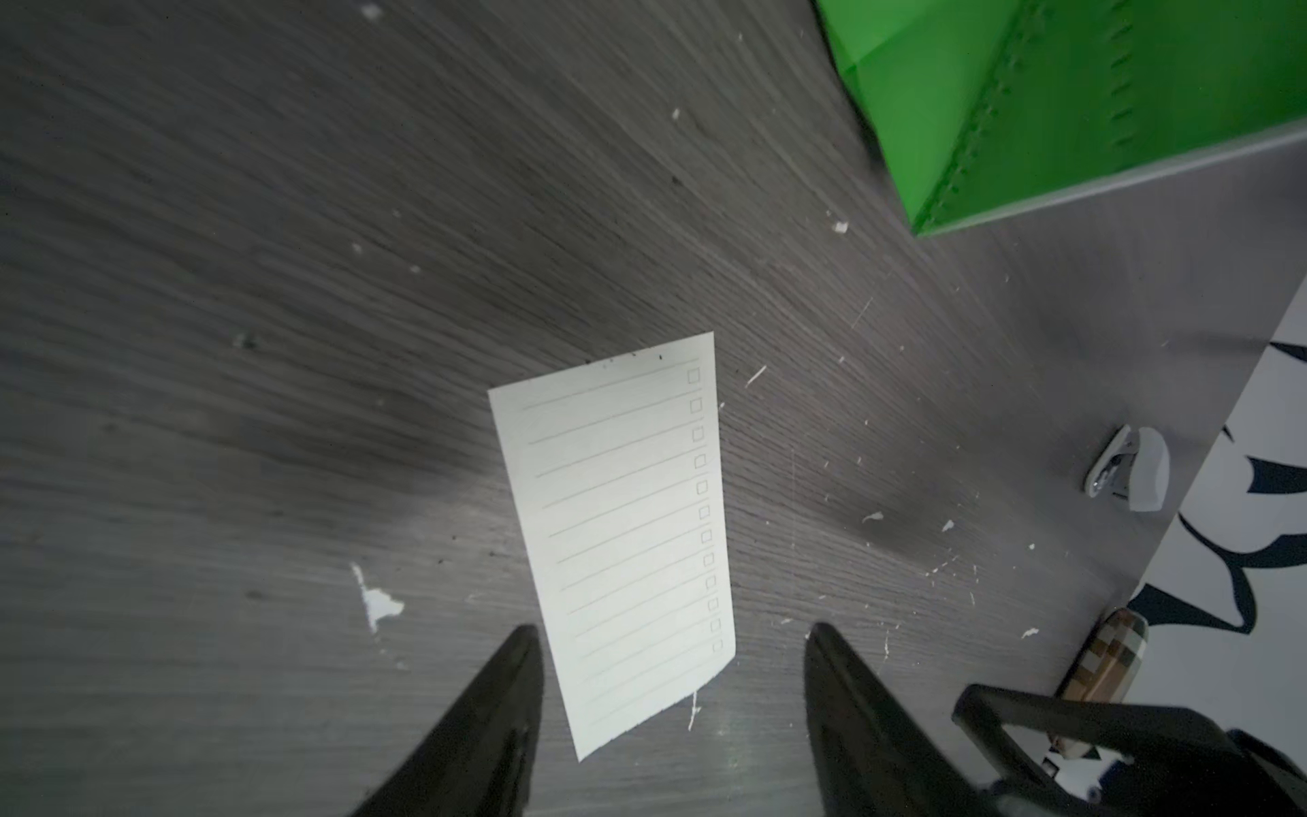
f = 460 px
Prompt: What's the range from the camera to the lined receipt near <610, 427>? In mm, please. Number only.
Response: 134

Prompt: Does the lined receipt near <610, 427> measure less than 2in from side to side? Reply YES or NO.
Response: NO

